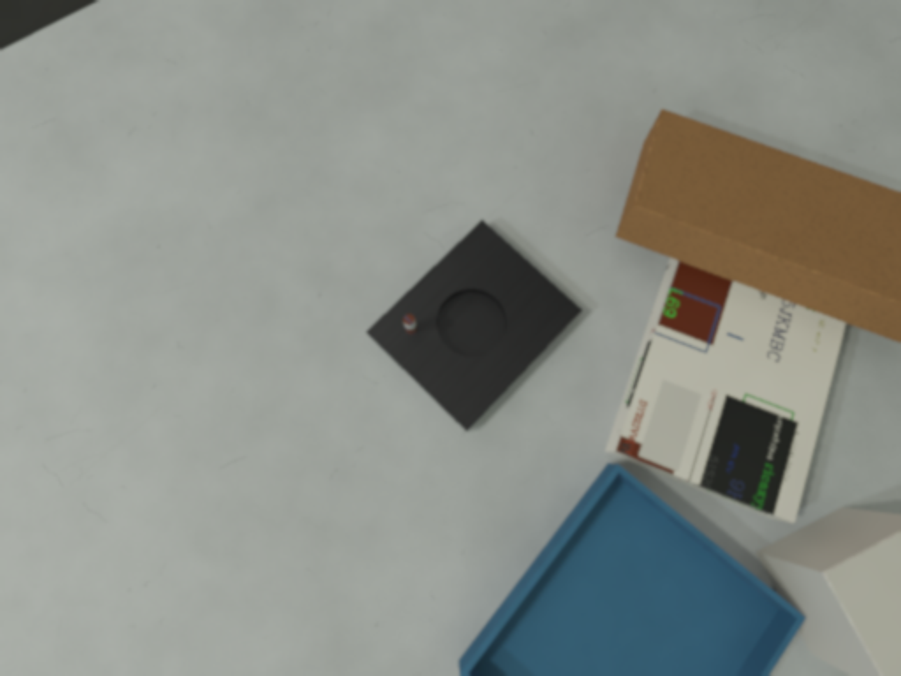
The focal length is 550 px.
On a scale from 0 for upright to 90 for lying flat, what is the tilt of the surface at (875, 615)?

about 90°

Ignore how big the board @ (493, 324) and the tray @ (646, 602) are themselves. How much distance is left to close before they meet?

about 58mm

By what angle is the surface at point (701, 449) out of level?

about 0°

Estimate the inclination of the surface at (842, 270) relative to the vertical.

about 74°

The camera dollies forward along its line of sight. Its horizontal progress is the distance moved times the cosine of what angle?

about 78°

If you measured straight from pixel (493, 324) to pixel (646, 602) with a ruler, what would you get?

about 144mm

